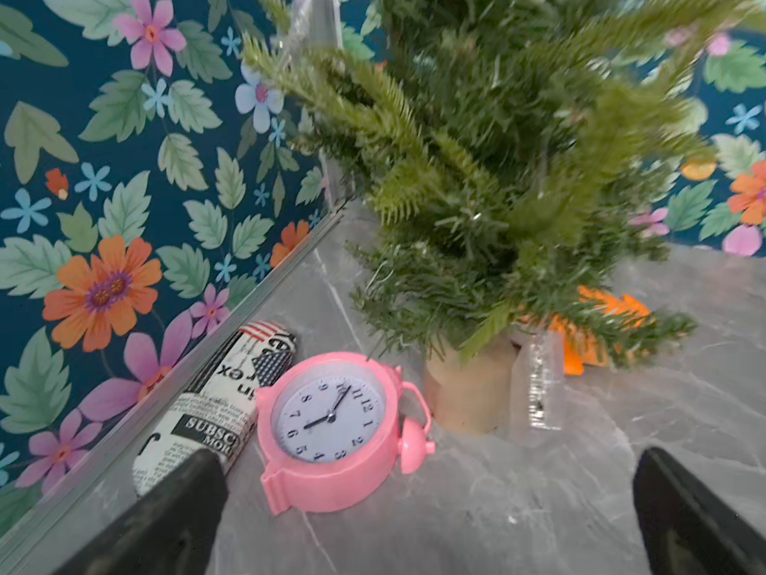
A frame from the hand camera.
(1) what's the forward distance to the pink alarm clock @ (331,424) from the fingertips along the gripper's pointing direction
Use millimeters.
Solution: 161 millimeters
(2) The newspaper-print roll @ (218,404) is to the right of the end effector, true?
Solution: no
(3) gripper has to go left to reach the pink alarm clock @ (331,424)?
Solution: yes
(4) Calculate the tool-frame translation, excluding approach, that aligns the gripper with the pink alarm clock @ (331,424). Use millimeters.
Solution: 78 millimeters left; 179 millimeters down
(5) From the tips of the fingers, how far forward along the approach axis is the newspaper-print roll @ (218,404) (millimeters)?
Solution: 171 millimeters
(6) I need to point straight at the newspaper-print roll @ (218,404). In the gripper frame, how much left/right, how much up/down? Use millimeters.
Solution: 165 millimeters left; 171 millimeters down
